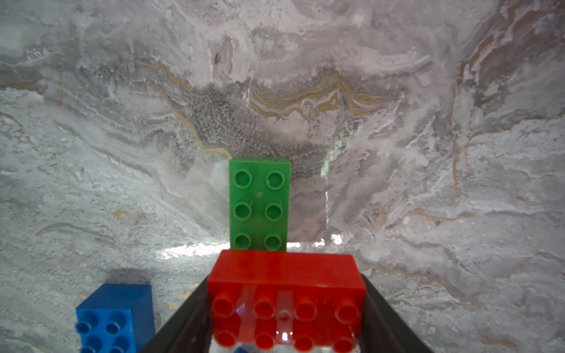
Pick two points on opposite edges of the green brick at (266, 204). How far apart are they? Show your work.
Actual span ≈ 3.1 cm
Endpoints: (229, 203), (288, 205)
Apparent span = √((288 - 229)² + (205 - 203)²) = 59 px
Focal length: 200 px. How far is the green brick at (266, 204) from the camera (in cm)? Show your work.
Distance from the camera = focal length · actual span / apparent span = 200 · 3.1 / 59 = 10.5 cm
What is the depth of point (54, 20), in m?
0.104
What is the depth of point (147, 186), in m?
0.121
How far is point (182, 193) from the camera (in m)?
0.123
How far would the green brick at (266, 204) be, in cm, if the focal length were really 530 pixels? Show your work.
Distance from the camera = focal length · actual span / apparent span = 530 · 3.1 / 59 = 27.8 cm
